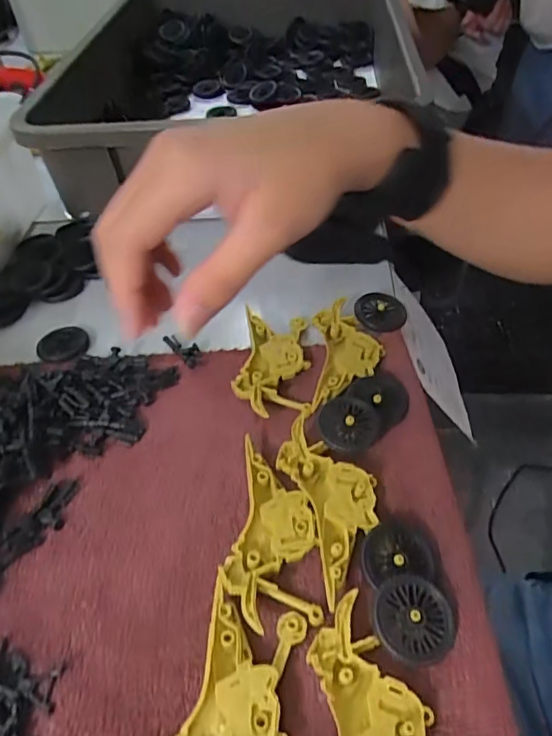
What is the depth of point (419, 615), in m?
0.236
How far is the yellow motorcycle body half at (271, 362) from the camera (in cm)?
35.8
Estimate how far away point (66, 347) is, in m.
0.394
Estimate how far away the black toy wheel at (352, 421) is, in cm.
31.7
